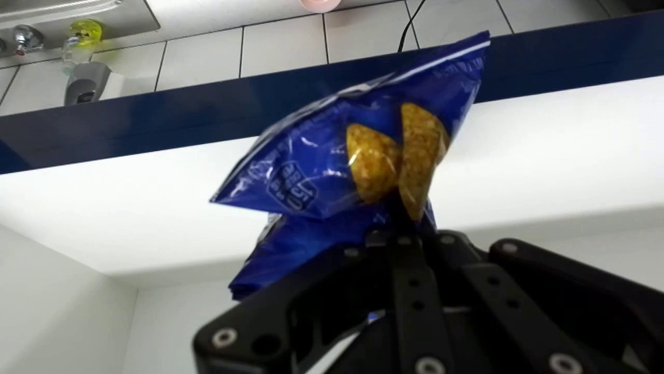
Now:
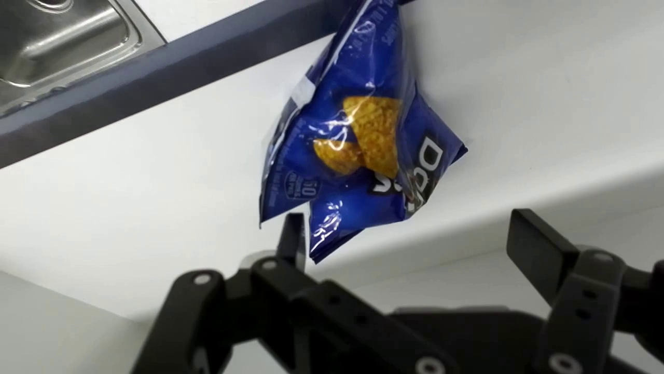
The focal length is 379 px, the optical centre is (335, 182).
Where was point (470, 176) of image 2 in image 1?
hidden
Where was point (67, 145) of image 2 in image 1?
[111, 159]
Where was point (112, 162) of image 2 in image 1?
[141, 173]
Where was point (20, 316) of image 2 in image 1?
[25, 267]
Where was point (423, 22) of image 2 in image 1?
hidden
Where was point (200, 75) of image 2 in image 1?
[224, 132]
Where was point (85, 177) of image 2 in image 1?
[116, 179]
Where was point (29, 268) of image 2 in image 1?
[38, 230]
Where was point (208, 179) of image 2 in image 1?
[209, 191]
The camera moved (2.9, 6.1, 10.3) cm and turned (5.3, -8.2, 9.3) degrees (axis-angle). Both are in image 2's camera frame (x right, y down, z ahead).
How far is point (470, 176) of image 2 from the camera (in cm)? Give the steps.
Match in image 1: hidden, so can't triangulate
Depth by eye ≈ 31.4 cm
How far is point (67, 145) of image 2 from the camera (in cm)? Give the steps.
Match in image 1: (111, 159)
Lens distortion: small
With the camera's turn undone = (111, 159) rotated by (-5.3, 8.2, -9.3) degrees = (180, 224)
Shift in x = 180 − 67 = 113 px
Pixels from centre = 180 − 335 = -155 px
Depth = (focal length × move right − pixels from centre × move ahead) ÷ shift = (379 × 2.9 − (-155) × 10.3) ÷ 113 = (1099.1 − (-1596.5)) ÷ 113 = 2695.6 ÷ 113 = 23.9 cm
